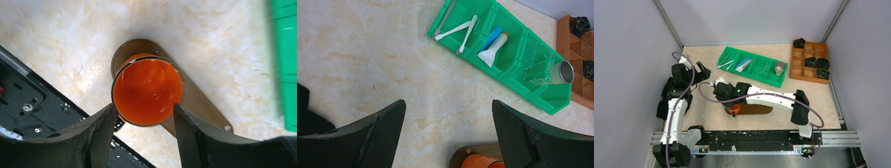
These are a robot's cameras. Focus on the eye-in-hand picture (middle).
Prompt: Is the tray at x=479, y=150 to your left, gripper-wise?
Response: no

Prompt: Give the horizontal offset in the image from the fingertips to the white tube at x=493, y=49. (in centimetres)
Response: 12.5 centimetres right

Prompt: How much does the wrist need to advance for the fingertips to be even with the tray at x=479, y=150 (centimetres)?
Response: 3.3 centimetres

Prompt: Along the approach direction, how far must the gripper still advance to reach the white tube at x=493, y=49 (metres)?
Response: 0.259 metres

